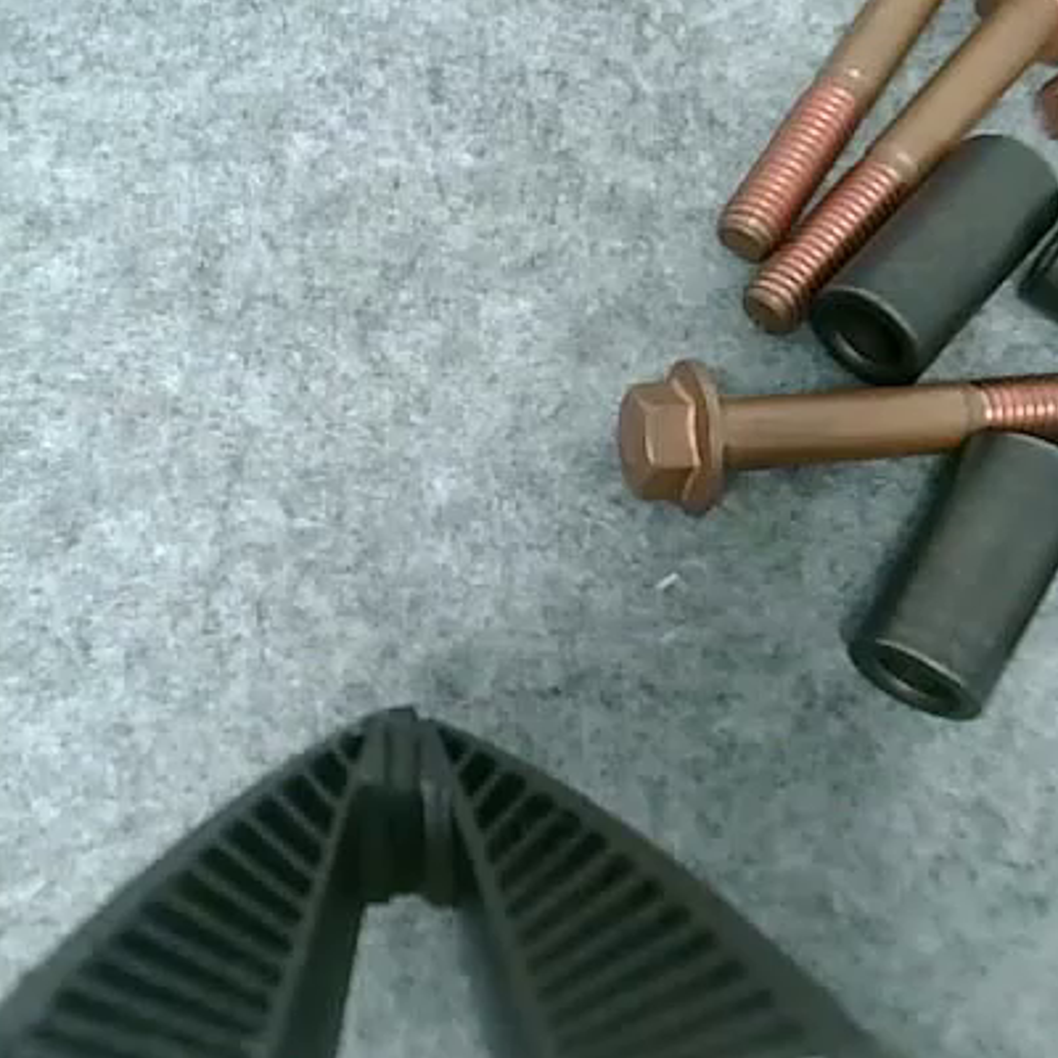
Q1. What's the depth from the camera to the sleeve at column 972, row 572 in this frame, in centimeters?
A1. Maybe 14.7 cm.

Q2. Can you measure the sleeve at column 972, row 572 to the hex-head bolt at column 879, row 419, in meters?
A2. 0.024 m

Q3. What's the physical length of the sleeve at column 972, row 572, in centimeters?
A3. Looks like 3.7 cm.

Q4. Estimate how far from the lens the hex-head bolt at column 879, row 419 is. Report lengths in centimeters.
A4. The camera is 15.8 cm from the hex-head bolt at column 879, row 419.

